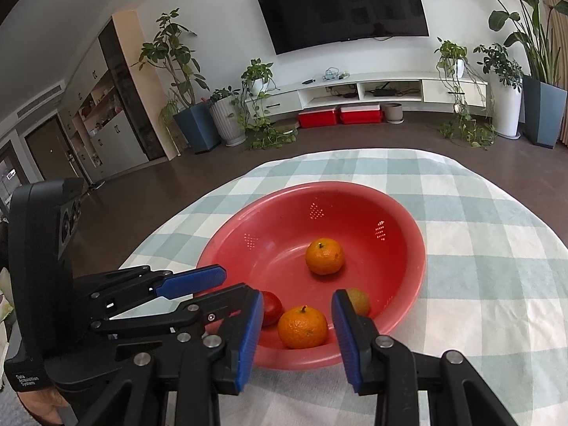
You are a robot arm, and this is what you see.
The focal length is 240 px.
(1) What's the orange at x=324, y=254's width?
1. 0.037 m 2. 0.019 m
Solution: 1
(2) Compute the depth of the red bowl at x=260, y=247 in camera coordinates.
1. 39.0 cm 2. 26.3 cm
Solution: 2
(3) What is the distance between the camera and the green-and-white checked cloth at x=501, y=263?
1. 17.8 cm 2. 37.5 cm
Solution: 1
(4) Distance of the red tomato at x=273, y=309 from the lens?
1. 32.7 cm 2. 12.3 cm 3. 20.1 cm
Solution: 3
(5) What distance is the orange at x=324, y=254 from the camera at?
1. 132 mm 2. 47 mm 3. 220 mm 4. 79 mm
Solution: 3
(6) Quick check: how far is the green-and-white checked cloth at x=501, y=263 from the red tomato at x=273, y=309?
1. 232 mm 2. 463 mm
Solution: 1
